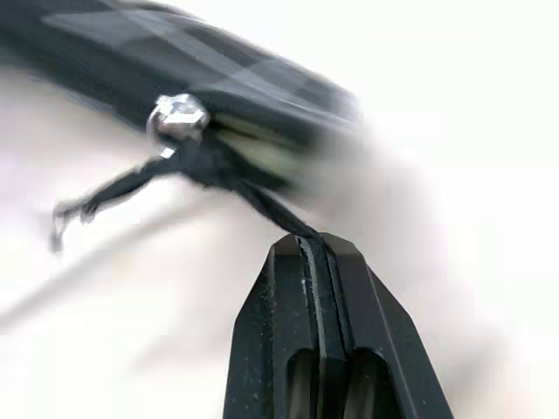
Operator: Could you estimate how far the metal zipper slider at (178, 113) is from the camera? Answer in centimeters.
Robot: 8.9 cm
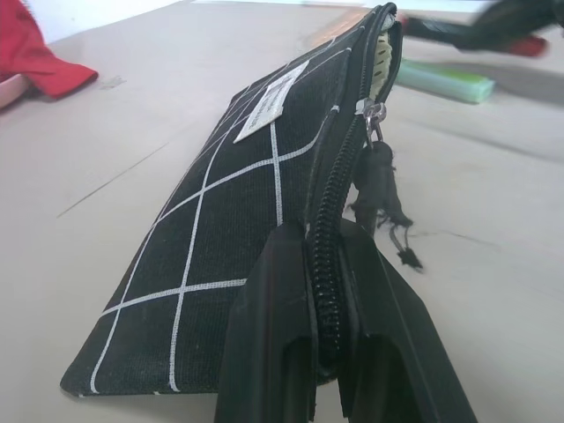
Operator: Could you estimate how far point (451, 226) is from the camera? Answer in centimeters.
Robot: 18.8 cm
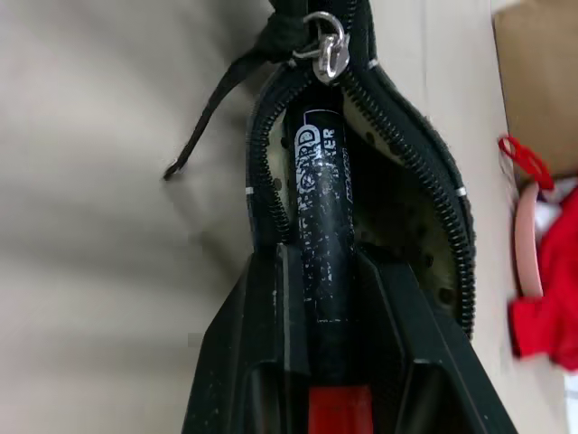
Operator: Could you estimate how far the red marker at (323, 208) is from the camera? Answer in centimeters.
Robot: 9.1 cm
